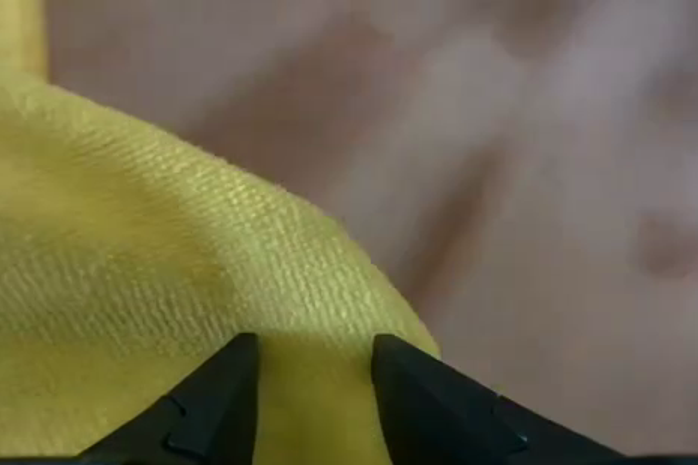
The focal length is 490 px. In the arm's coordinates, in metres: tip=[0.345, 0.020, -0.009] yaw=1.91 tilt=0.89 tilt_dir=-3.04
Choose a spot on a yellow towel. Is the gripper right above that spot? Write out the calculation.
Yellow towel: at (42, 254)
Spot straight below the gripper: (323, 359)
Offset right in the image ≈ -0.062 m
Offset up in the image ≈ 0.017 m
Image right, in the arm's axes = (cos(yaw), sin(yaw)) = (cos(1.91), sin(1.91)) = (-0.333, 0.943)
Image up, in the arm's axes = (-sin(yaw), cos(yaw)) = (-0.943, -0.333)
Move = offset right × image right + offset up × image up = -0.062 × (-0.333, 0.943) + 0.017 × (-0.943, -0.333) = (0.005, -0.064) m
Target = tip + move = (0.345, 0.020) + (0.005, -0.064) = (0.350, -0.044) m
Distance to move = √(0.005² + (-0.064)²) = 0.064 m
Lined up (within 0.02 m)? 0.064 ≥ 0.02, so no
